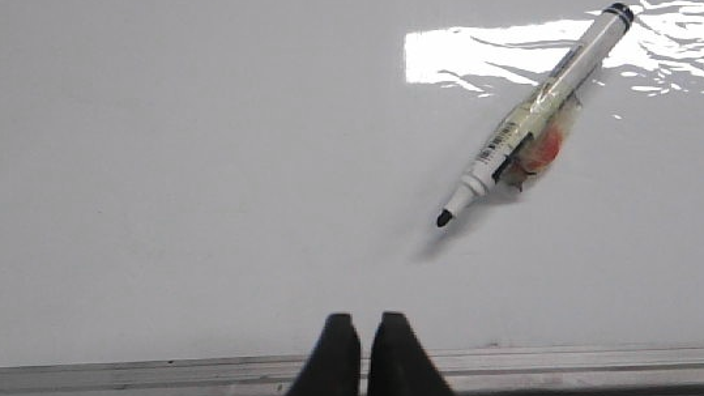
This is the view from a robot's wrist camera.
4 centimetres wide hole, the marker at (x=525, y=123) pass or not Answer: yes
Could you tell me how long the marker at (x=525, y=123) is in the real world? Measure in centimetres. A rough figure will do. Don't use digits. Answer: thirteen centimetres
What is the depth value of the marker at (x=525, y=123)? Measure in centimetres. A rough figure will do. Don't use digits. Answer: twenty-nine centimetres
